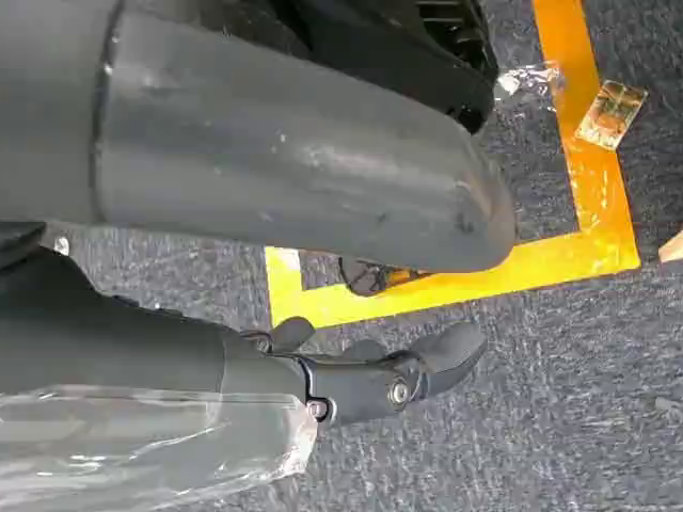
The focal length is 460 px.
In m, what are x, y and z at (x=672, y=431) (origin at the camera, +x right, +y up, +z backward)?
(0.446, -0.237, -0.596)

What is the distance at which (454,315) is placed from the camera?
725 millimetres

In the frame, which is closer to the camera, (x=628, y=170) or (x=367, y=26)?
(x=367, y=26)

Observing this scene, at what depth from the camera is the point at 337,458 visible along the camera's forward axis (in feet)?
2.44

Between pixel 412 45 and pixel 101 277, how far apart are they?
3.003 feet

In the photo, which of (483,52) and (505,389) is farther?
(505,389)

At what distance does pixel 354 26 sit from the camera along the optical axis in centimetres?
19.2

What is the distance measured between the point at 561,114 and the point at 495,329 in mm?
353

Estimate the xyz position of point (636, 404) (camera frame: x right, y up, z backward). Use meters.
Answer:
(0.408, -0.206, -0.614)

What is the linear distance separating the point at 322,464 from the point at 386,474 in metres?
0.11

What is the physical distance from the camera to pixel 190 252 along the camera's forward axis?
0.90 metres

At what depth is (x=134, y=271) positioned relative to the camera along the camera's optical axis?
93.0 cm

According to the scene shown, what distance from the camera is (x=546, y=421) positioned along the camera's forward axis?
650mm

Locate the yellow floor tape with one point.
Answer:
[463, 282]

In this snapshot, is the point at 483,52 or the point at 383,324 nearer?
the point at 483,52

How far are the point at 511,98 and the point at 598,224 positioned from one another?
248 millimetres

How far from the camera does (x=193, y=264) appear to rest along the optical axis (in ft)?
2.92

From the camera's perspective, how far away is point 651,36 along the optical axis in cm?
67.8
